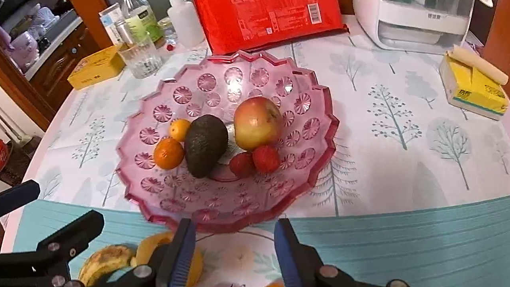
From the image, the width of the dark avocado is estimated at 52 mm.
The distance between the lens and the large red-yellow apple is 277 mm.
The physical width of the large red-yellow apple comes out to 59 mm.
